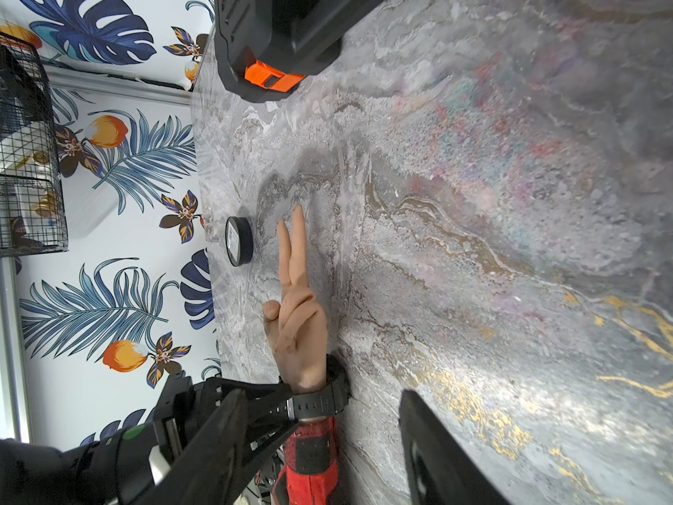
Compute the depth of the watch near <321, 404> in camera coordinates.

around 10.4 inches

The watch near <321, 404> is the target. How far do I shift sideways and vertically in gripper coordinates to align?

0.2 inches to the left, 6.1 inches down

